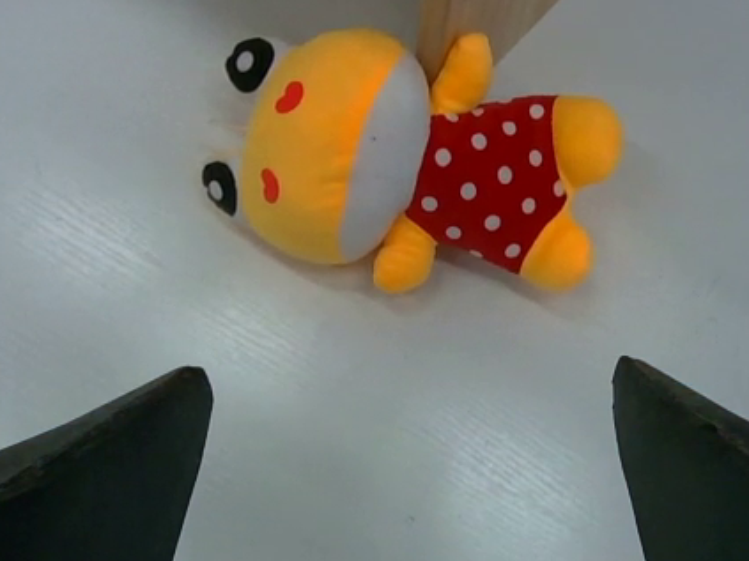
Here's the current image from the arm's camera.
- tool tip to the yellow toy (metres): 0.178
